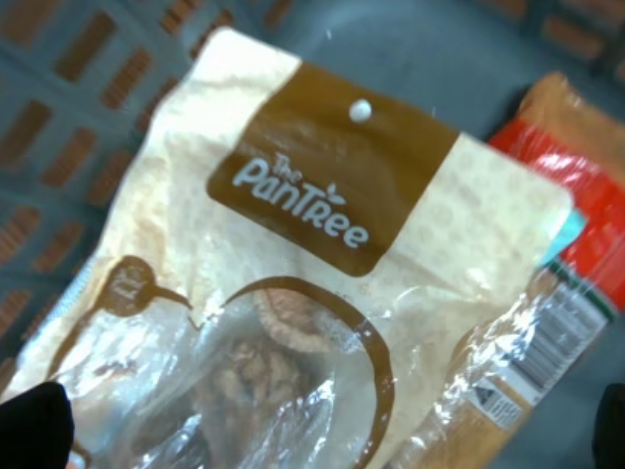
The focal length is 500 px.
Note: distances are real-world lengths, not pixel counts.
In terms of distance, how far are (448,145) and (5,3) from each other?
142 mm

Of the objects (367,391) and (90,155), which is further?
(90,155)

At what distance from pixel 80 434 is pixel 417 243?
0.376 ft

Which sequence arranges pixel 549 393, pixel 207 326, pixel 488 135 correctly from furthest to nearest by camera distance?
1. pixel 488 135
2. pixel 549 393
3. pixel 207 326

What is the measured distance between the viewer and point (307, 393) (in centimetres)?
17.2

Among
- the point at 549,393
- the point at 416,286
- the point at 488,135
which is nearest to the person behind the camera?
the point at 416,286

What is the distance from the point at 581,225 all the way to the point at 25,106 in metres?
0.196

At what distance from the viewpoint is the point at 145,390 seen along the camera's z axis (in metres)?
0.193

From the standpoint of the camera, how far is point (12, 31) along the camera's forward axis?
5.71 inches

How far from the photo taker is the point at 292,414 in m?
0.174

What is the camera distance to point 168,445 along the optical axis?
7.24 inches

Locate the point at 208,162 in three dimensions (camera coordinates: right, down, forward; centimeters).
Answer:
(-3.9, -2.7, 18.9)

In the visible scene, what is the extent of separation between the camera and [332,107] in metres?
0.185

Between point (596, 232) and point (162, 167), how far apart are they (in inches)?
6.73

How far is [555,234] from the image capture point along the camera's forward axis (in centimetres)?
17.0

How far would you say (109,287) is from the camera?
197 millimetres

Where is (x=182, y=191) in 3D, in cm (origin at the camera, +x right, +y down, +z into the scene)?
(-5.0, -1.6, 19.3)

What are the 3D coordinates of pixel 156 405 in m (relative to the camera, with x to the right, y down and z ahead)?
(-0.059, 0.065, 0.190)

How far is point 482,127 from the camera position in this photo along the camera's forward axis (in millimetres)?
233

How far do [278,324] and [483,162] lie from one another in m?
0.092

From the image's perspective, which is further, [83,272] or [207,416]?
[83,272]

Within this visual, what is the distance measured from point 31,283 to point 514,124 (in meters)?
0.212

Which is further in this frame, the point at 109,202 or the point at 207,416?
the point at 109,202
